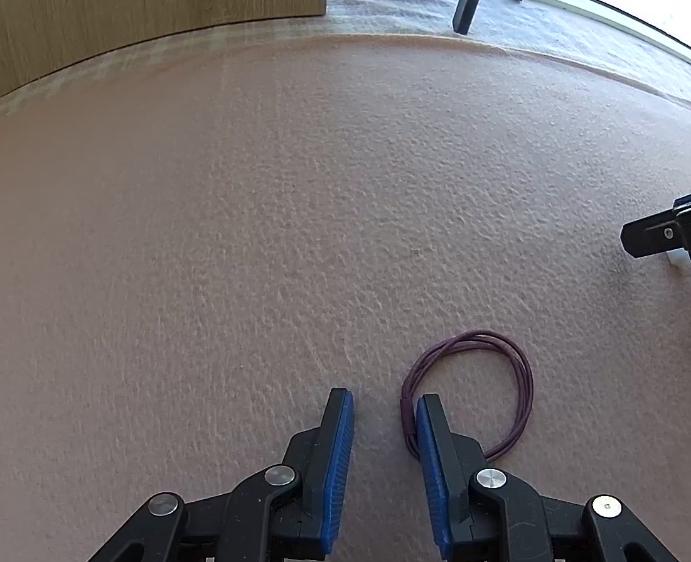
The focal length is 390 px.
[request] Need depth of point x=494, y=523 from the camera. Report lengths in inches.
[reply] approximately 2.4 in
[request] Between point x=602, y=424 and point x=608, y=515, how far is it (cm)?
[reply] approximately 8.8 cm
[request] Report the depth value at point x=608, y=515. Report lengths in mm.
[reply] approximately 53 mm
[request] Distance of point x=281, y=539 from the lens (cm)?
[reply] approximately 6.3 cm
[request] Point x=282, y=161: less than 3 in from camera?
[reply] nope
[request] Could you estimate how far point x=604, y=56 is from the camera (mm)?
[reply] approximately 303 mm
